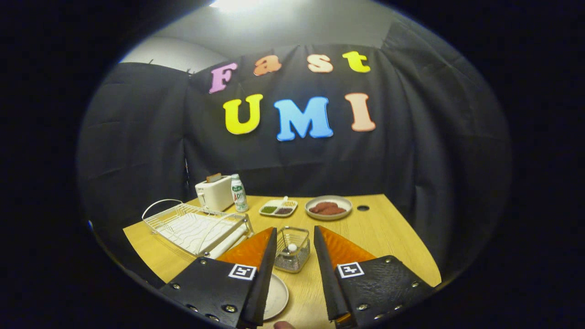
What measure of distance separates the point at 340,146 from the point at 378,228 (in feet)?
1.91

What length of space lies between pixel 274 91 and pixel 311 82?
0.801ft

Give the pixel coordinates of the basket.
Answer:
(293,248)

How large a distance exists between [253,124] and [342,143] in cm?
55.5

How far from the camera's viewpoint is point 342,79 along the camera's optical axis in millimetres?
759

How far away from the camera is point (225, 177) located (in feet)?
2.32

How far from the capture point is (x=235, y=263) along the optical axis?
2.83 inches

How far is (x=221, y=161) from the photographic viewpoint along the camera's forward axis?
927 millimetres

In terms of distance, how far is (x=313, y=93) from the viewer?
80.0 cm

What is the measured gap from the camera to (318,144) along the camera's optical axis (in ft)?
2.79

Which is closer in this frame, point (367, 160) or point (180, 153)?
point (367, 160)

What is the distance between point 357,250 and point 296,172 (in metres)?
0.81

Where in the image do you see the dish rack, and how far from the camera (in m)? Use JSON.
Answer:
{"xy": [194, 226], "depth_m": 0.446}

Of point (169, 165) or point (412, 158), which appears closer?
point (412, 158)

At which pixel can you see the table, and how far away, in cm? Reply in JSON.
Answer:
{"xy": [389, 233], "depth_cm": 34.9}

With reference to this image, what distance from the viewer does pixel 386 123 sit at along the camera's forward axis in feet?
2.45

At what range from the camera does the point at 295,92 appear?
81.1 cm

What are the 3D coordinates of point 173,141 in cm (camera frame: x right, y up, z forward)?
(-92.9, 25.3, 83.0)

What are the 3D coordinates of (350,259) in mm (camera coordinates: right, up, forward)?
(35, -67, 77)
